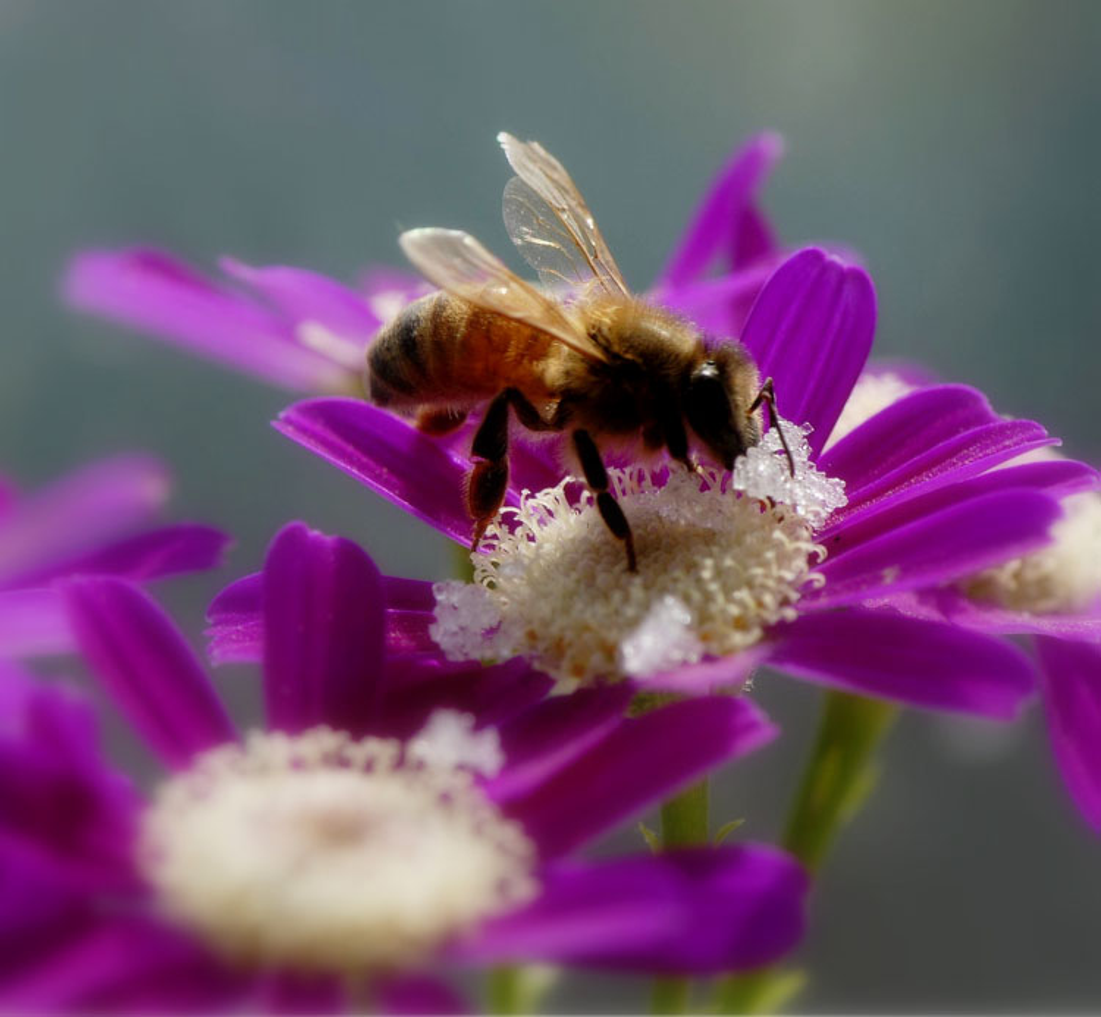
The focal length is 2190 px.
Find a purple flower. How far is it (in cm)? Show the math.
Position in the image: (734, 542)
Edge pixels: (276, 424), (1045, 530)
Span in the image = √((1045 − 276)² + (530 − 424)²) = 776 px
True span ≈ 2.4 cm
Depth = focal length × true span / span in the image = 2190 × 2.4 / 776 = 6.8 cm
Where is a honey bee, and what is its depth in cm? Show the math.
Position in the image: (555, 348)
Edge pixels: (401, 242), (793, 463)
Span in the image = √((793 − 401)² + (463 − 242)²) = 450 px
True span ≈ 1.5 cm
Depth = focal length × true span / span in the image = 2190 × 1.5 / 450 = 7.3 cm
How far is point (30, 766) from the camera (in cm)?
5.4
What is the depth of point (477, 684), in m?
0.066
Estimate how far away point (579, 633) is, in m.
0.067
